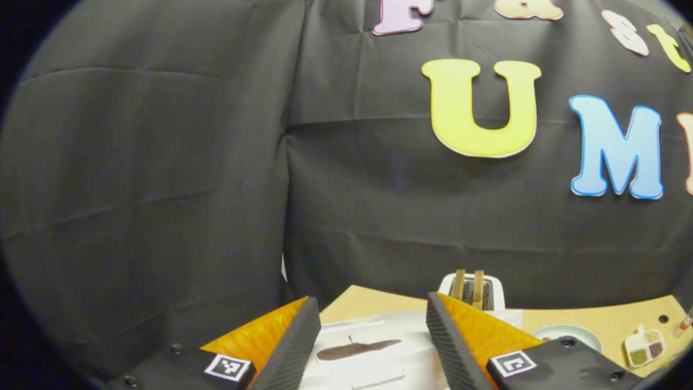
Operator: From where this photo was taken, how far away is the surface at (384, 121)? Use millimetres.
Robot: 749
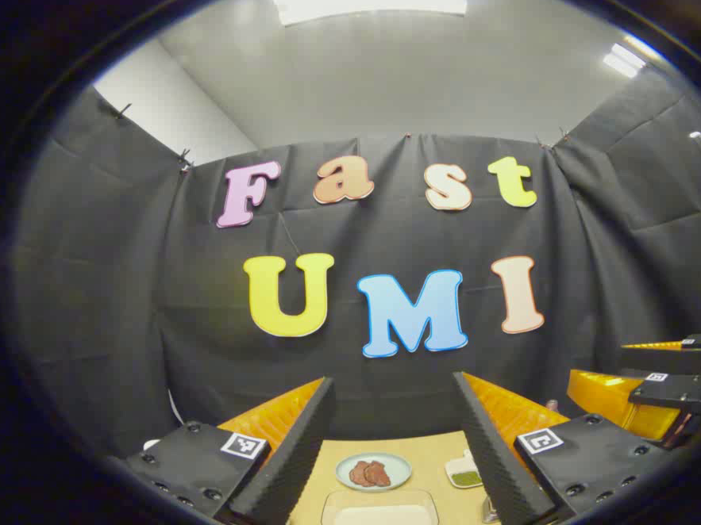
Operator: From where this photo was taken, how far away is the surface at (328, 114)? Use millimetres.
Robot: 2390
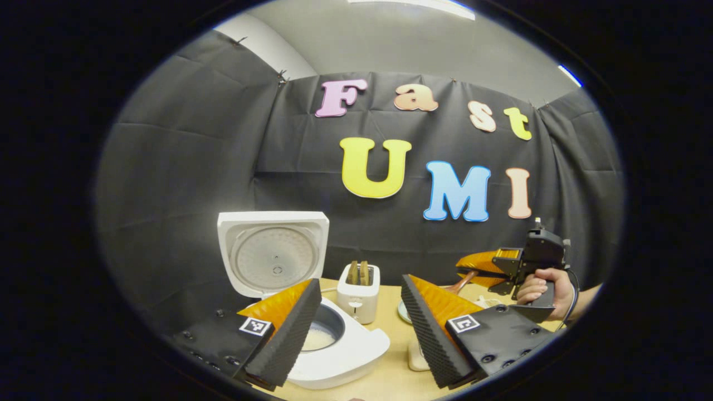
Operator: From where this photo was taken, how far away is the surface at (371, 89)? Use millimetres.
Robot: 874
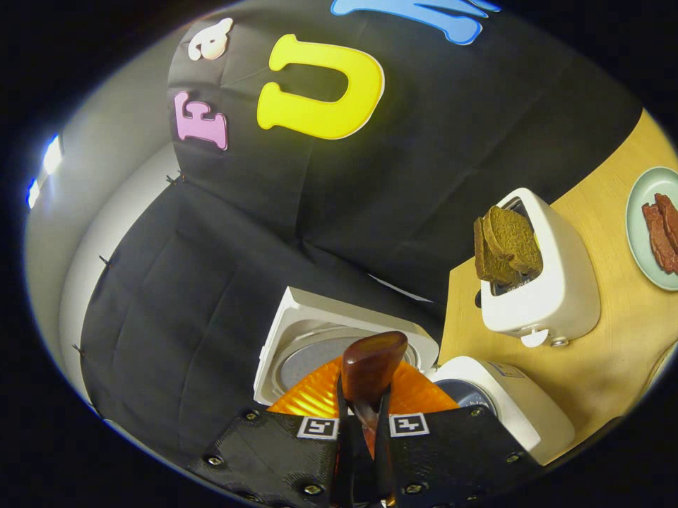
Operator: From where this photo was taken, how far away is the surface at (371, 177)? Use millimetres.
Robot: 607
